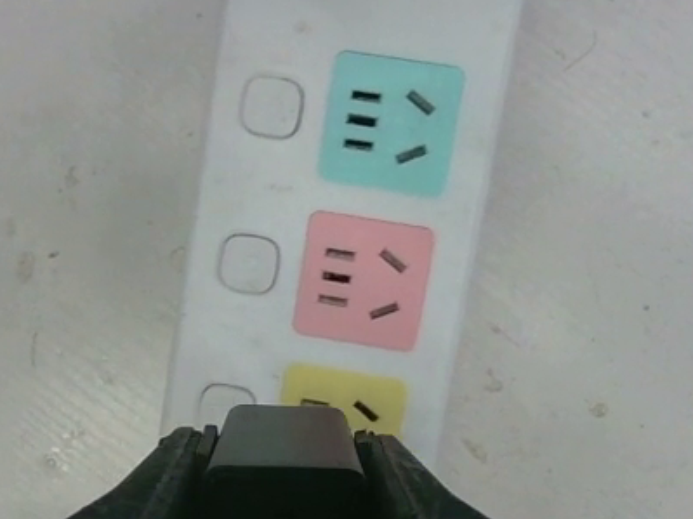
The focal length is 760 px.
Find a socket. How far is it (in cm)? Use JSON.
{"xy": [365, 256], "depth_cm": 20.1}
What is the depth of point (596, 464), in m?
0.260
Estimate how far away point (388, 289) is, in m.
0.201
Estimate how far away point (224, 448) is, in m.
0.122
